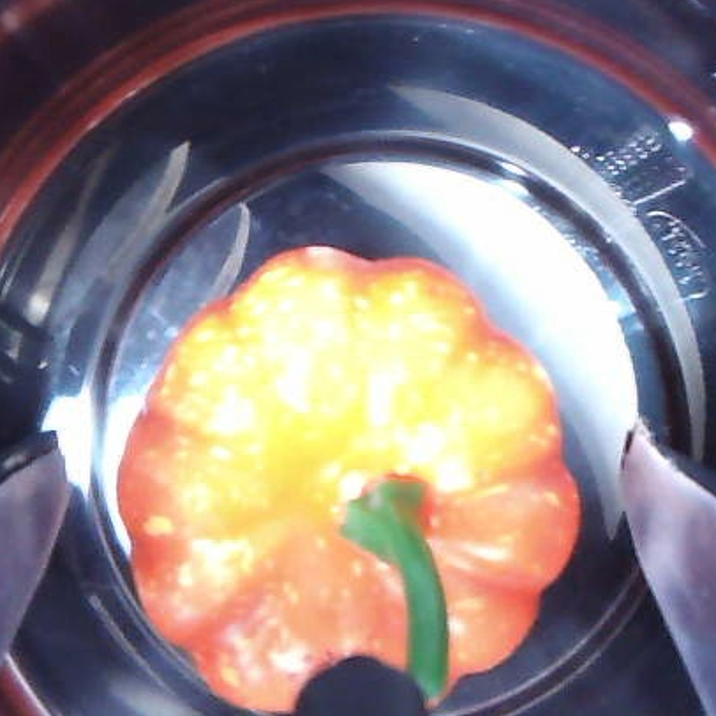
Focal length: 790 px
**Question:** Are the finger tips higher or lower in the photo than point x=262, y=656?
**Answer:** In the photo, the finger tips appear higher than point x=262, y=656.

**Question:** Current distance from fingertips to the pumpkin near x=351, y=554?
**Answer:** It measures 0.8 inches.

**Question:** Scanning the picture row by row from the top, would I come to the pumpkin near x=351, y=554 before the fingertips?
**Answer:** No.

